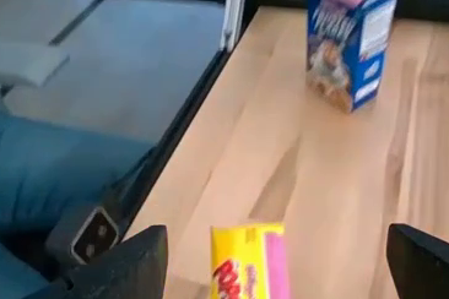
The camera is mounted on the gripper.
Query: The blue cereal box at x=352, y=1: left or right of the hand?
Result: right
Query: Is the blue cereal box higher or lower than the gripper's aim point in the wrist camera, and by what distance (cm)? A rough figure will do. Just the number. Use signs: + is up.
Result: +7
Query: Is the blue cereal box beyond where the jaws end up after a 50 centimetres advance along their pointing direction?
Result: No.
